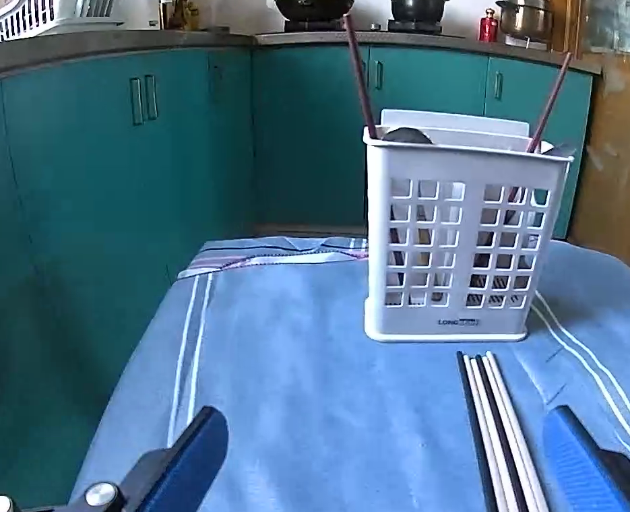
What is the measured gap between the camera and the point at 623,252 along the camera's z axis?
1063mm

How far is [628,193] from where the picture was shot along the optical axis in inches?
40.76

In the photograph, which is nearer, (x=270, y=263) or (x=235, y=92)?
(x=270, y=263)

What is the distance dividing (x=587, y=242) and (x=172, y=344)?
152.1 centimetres

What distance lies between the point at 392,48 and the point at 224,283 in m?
1.212

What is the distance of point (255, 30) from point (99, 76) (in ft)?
4.468

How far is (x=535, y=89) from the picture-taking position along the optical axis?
4.132 feet

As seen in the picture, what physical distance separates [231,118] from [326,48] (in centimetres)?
41.5

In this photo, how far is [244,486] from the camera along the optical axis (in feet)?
0.691

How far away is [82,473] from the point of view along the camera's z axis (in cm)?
21.4

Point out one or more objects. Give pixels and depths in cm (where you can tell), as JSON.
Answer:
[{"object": "dish rack", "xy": [48, 1]}, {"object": "blue striped cloth", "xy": [318, 405], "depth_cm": 26.6}, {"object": "stove", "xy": [415, 27]}, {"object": "white slotted utensil basket", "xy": [463, 244], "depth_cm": 27.6}]

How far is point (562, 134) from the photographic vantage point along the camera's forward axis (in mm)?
1310

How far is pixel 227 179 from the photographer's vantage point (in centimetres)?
129.8

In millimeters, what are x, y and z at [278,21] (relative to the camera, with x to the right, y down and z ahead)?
(-211, -1102, 1728)

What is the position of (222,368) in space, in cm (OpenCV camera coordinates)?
(-7.2, 8.3, 30.1)

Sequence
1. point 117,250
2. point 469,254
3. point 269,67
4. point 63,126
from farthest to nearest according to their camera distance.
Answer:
point 269,67
point 117,250
point 63,126
point 469,254

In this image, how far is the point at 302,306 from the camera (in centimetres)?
36.5

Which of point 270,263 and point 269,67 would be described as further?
point 269,67
